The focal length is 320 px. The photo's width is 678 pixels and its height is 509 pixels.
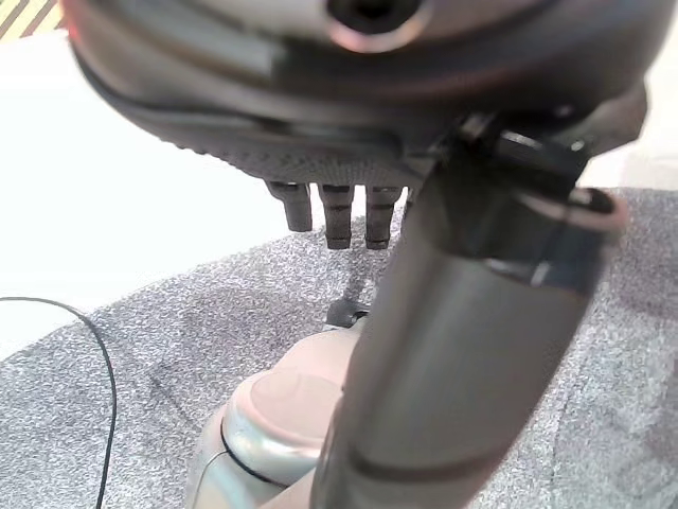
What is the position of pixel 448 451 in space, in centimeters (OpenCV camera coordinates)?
(2.8, 5.5, 9.5)

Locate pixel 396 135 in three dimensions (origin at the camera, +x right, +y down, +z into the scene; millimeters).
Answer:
(8, -26, 63)

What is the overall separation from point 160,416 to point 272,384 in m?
0.45

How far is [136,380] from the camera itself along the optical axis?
497 mm

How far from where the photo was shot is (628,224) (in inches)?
20.35

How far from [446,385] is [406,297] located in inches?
1.03

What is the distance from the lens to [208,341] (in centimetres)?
50.7

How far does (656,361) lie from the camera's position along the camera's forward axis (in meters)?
0.51

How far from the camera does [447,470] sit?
3.85 inches

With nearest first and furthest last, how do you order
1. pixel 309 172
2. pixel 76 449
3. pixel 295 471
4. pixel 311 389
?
pixel 309 172
pixel 295 471
pixel 311 389
pixel 76 449

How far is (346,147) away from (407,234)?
0.94 inches

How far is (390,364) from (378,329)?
0.01m

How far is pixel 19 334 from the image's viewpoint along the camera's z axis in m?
0.49

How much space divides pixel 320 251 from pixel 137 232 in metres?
0.29

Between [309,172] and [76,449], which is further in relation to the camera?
[76,449]

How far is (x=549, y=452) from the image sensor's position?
503 mm

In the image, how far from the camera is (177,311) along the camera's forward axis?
50.7cm

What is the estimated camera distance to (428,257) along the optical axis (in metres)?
0.07

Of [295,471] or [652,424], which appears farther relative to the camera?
[652,424]

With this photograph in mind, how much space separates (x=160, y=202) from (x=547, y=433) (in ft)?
2.35

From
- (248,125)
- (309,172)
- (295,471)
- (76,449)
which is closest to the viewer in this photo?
(248,125)

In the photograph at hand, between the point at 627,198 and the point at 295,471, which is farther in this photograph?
the point at 627,198

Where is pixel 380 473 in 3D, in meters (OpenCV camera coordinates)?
(0.008, 0.067, 0.103)
